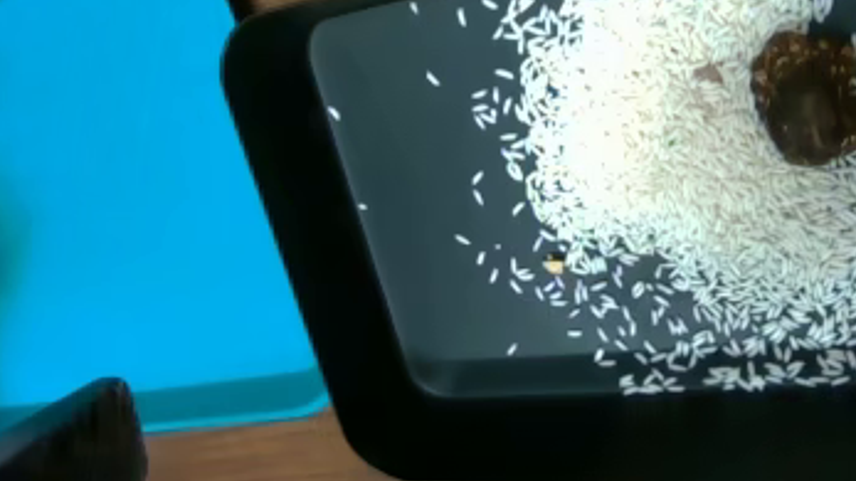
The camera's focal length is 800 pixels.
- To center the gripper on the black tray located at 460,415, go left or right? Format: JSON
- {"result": "left"}
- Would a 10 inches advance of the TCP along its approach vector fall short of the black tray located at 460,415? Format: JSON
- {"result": false}
